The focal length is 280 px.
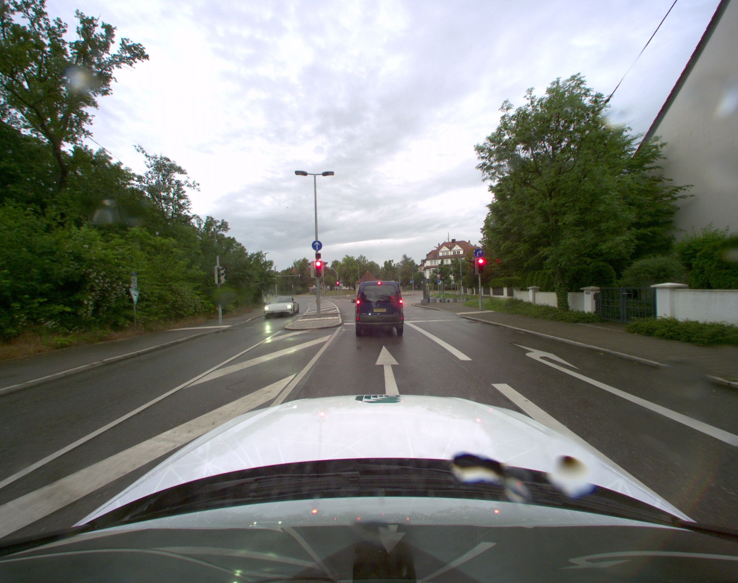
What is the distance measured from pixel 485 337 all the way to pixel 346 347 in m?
4.29

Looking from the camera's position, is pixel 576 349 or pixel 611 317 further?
pixel 611 317

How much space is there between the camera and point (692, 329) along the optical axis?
6.45 meters

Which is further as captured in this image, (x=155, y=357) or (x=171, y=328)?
(x=171, y=328)

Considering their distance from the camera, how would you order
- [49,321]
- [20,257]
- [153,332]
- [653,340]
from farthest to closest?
[153,332]
[49,321]
[20,257]
[653,340]

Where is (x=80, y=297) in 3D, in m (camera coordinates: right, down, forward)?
(-10.89, 0.27, 10.25)

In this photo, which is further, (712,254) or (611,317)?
(611,317)

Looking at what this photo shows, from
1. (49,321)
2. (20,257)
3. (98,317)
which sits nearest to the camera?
(20,257)

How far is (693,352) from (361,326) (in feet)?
25.9

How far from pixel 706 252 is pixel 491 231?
439 inches

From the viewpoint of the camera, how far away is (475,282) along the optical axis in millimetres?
44881

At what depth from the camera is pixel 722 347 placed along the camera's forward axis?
578 centimetres

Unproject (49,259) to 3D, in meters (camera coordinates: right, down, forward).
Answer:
(-12.63, -1.18, 10.74)

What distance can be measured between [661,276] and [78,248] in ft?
72.0

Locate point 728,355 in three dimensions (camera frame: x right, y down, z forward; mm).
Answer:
(6781, 1250, 5283)

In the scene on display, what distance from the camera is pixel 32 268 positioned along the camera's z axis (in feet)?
31.2

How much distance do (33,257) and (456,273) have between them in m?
40.3

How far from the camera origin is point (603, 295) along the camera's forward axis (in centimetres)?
1051

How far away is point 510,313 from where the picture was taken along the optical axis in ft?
46.9

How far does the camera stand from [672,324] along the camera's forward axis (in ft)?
23.1

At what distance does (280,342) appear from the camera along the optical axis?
8.63 meters

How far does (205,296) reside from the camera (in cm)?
1858

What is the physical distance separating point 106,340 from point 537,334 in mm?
16047
